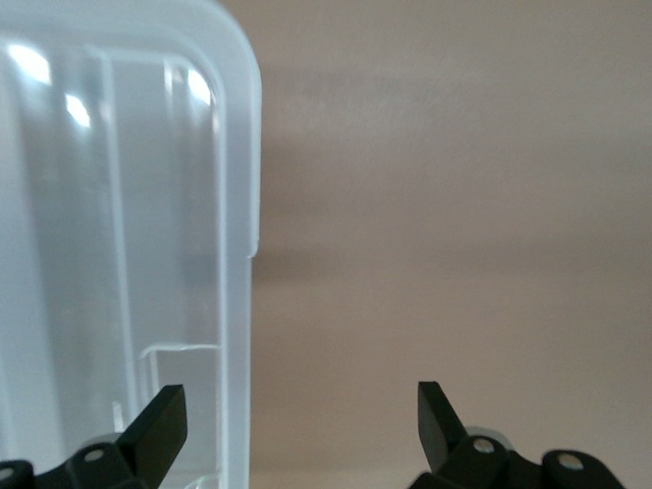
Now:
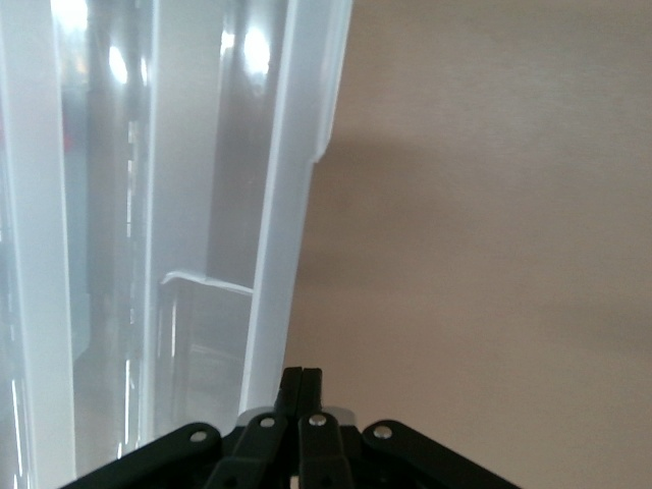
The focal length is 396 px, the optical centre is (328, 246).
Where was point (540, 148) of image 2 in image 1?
[372, 185]
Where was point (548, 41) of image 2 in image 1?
[362, 109]
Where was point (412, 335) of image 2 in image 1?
[308, 343]
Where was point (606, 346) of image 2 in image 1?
[446, 317]
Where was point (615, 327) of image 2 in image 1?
[448, 302]
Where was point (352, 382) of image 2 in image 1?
[268, 393]
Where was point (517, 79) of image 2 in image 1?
[346, 138]
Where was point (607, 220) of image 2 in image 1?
[427, 229]
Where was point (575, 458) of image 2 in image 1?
hidden
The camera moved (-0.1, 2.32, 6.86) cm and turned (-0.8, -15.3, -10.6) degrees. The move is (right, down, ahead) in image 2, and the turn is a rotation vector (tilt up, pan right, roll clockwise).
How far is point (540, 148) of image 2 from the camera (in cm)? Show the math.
Same point in image 1: (372, 185)
Lens distortion: small
Corrected for the turn = (372, 185) rotated by (0.8, 15.3, 10.6) degrees = (497, 195)
Shift in y = 195 - 148 = 47 px
Pixels from centre = 195 - 246 = -51 px
Depth = (focal length * move down - pixels from centre * move ahead) / shift = (396 * 2.32 - (-51) * 6.86) / 47 = (918.72 - (-349.86)) / 47 = 1268.58 / 47 = 27.0 cm
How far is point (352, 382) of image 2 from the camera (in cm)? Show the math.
Same point in image 1: (268, 393)
Lens distortion: small
Corrected for the turn = (268, 393) rotated by (0.8, 15.3, 10.6) degrees = (349, 381)
Shift in x = 349 - 352 = -3 px, too small to triangulate
Depth by eye: about 34.5 cm
